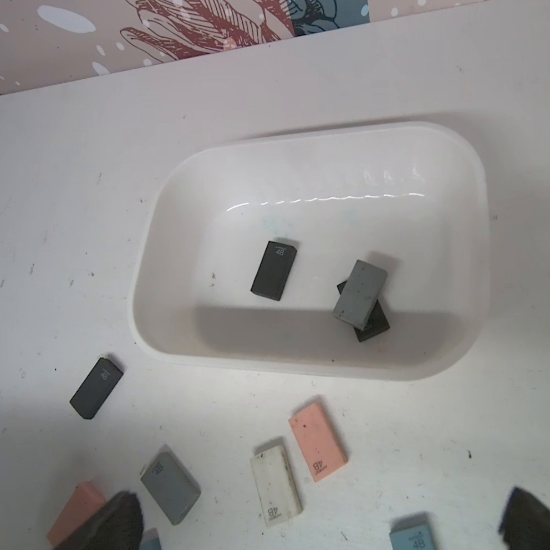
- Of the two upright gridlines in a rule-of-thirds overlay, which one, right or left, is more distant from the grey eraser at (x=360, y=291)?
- left
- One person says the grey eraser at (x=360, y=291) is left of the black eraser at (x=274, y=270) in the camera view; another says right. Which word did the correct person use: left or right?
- right
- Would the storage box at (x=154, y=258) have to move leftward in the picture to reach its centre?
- no
